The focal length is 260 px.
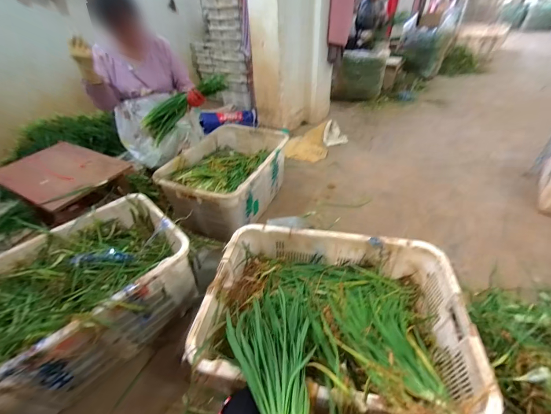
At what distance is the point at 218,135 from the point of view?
169.5 centimetres

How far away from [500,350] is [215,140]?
1.657 m

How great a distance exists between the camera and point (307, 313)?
0.777 m

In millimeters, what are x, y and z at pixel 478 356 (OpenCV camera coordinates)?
(448, 329, 567)

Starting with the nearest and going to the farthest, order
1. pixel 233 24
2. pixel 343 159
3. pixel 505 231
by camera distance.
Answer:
pixel 505 231 < pixel 343 159 < pixel 233 24

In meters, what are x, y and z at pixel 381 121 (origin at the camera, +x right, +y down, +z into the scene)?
(1.024, -0.825, 2.478)

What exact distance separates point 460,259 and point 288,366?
108.1 centimetres

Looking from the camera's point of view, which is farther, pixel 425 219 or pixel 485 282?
pixel 425 219

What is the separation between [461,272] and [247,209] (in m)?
1.043

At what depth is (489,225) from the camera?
1397 mm

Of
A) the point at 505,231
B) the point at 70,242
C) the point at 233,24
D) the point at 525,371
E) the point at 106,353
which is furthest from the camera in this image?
the point at 233,24

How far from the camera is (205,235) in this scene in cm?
154.0

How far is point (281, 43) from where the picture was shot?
1.878 meters

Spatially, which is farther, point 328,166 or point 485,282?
point 328,166

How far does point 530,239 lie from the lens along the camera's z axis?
1317mm

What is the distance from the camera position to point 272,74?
6.949 feet

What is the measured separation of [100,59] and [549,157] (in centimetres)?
267.4

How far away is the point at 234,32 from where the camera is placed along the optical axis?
2.427 meters

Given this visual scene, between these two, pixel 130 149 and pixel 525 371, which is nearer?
pixel 525 371

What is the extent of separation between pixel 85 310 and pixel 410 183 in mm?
1809

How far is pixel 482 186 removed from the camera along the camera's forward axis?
5.317ft

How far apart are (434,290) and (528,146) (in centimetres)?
208.5

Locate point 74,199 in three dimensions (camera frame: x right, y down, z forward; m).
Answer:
(-1.008, -0.039, 1.287)
